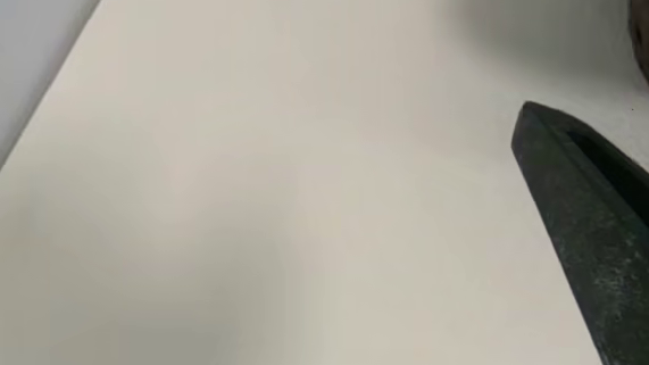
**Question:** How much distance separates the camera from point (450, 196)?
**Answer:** ~0.321 metres

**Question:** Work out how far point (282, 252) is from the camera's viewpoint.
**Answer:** ~0.309 metres

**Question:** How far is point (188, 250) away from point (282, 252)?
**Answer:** ~0.040 metres

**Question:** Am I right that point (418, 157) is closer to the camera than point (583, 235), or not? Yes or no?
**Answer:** No

